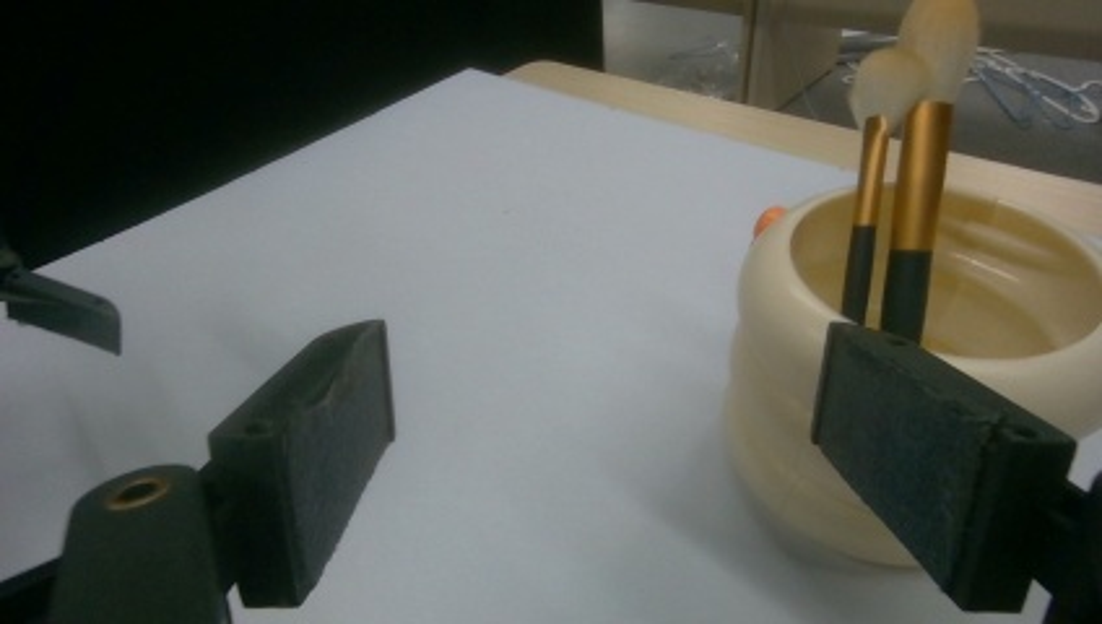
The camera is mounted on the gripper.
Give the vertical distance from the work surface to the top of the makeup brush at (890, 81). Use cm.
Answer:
13.8
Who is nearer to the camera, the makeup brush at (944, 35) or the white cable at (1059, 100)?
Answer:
makeup brush
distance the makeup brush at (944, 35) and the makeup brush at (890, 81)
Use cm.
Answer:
1.7
